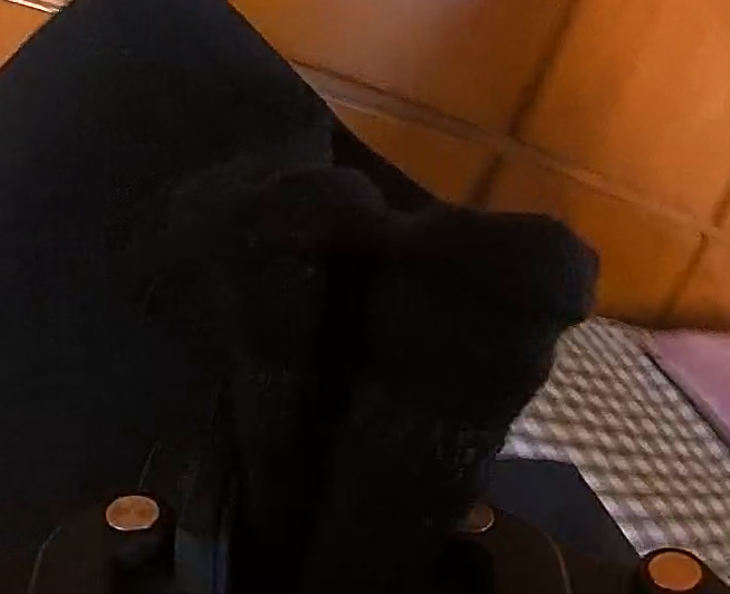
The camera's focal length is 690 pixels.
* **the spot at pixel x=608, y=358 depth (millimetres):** 686
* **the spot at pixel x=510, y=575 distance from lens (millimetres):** 73
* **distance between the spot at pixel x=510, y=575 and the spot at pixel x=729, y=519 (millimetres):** 530
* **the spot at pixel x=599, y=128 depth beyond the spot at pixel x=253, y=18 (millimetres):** 172
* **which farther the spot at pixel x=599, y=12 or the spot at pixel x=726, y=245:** spot at pixel x=726, y=245
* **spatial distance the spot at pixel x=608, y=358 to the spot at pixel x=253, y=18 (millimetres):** 481
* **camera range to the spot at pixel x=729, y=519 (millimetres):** 491
